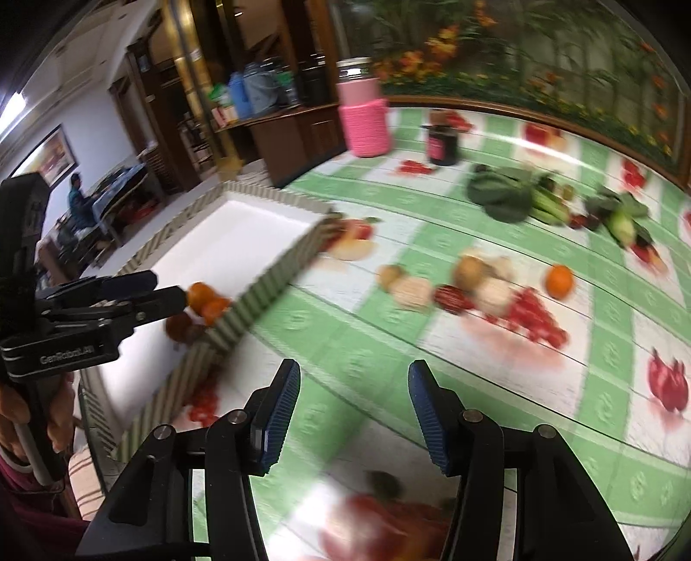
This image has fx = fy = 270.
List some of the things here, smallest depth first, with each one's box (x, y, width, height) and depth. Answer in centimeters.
- orange fruit: [544, 265, 30, 35]; 17.2 cm
- brown potato: [452, 256, 36, 36]; 17.9 cm
- striped cardboard box: [80, 182, 254, 281]; 19.7 cm
- orange fruit: [200, 297, 31, 29]; 20.7 cm
- brown potato: [376, 265, 30, 27]; 21.3 cm
- black jar: [426, 125, 33, 41]; 34.6 cm
- pink bottle: [337, 57, 54, 100]; 35.6 cm
- blue plastic container: [228, 72, 26, 47]; 125.2 cm
- wooden cabinet: [244, 104, 101, 80]; 131.7 cm

